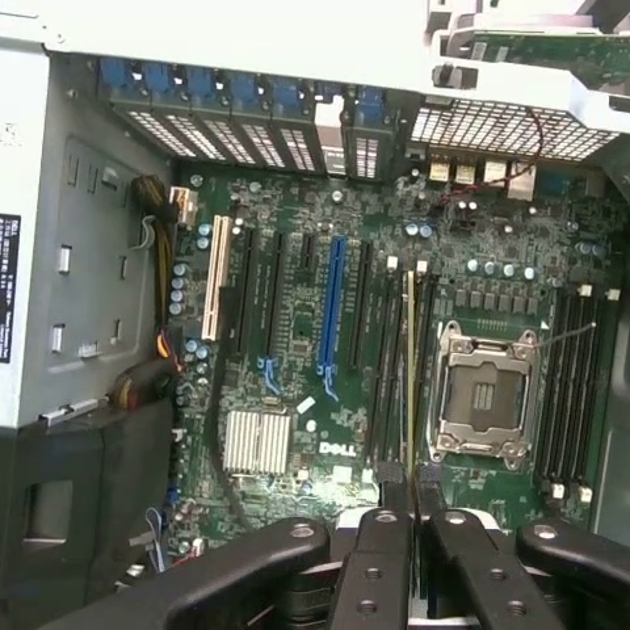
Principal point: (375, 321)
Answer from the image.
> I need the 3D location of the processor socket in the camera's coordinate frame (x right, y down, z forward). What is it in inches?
(3.1, 1.6, 14.6)
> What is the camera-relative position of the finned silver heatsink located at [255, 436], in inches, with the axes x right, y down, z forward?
(-3.3, 3.2, 14.4)
